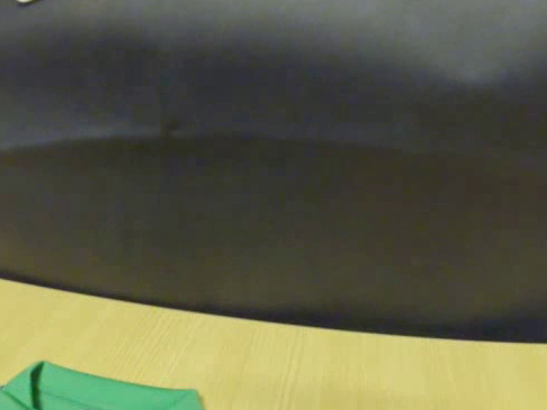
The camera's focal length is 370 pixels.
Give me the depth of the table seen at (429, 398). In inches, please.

6.8 in

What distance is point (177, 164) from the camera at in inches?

10.0 in

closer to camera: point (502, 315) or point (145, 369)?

Point (145, 369)

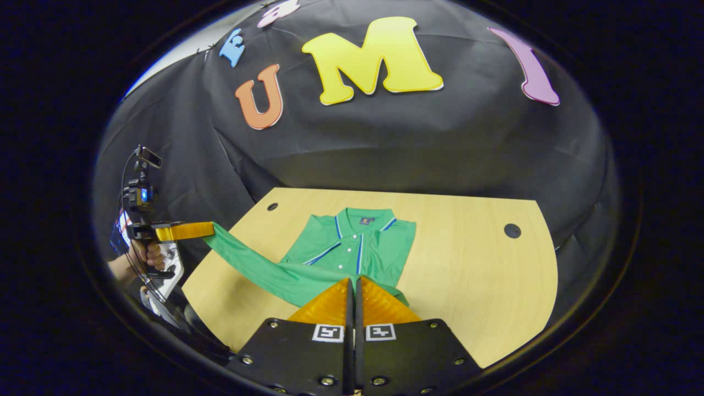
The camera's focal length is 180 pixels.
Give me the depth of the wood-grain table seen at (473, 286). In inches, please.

9.0 in

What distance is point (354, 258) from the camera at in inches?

14.3 in

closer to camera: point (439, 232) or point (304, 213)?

Point (439, 232)

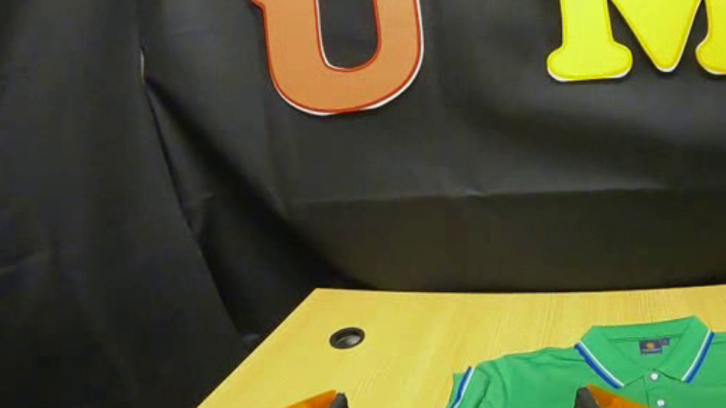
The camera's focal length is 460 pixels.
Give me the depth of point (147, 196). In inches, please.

28.8 in

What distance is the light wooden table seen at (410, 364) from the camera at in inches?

21.0 in

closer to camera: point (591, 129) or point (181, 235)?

Point (591, 129)

